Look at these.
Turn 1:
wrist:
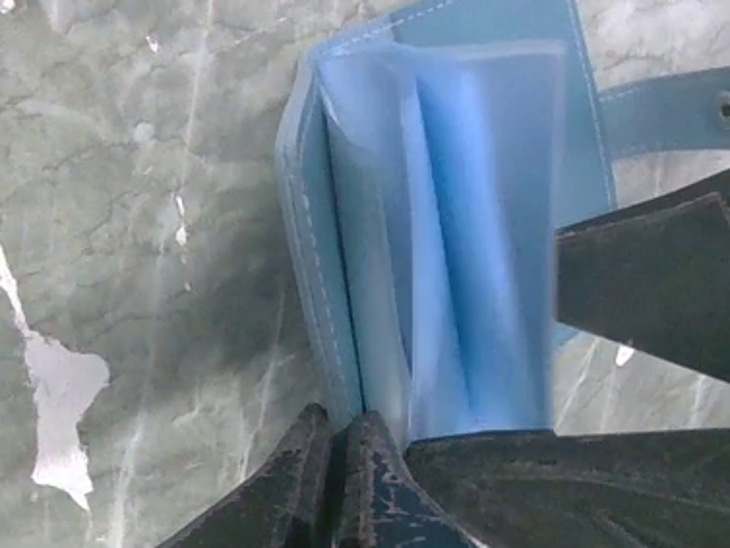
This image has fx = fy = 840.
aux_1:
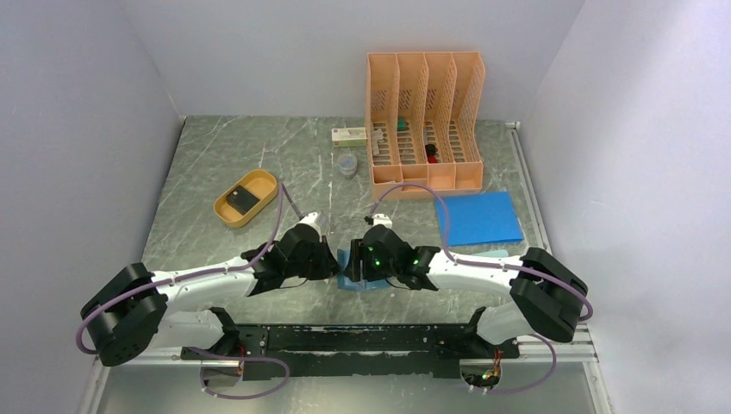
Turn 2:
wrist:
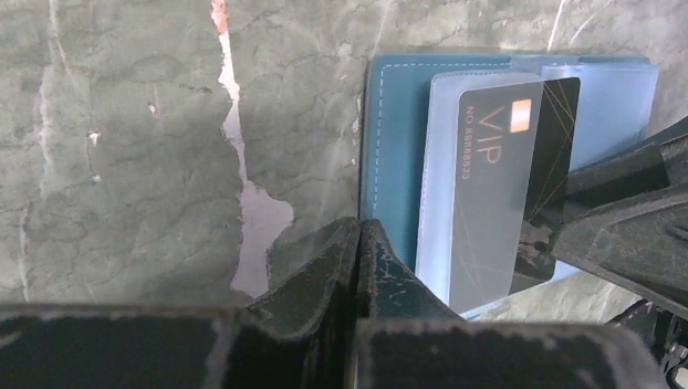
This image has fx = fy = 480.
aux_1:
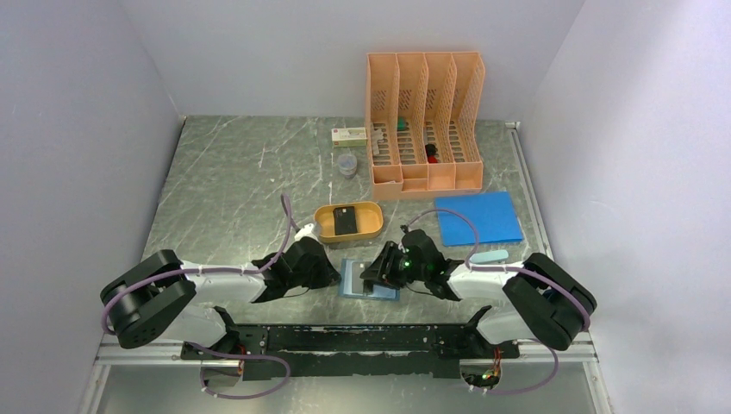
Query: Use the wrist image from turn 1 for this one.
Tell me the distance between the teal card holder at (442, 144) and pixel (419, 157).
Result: I'd say 0.3 inches.
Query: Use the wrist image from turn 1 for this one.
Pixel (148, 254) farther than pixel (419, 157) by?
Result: Just about 1.2 inches.
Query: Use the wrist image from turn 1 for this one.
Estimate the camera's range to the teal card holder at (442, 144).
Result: Its depth is about 5.9 inches.
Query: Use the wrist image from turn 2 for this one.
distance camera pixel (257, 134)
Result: Maybe 5.0 inches.
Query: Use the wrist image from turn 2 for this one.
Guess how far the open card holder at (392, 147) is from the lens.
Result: 5.7 inches, roughly.
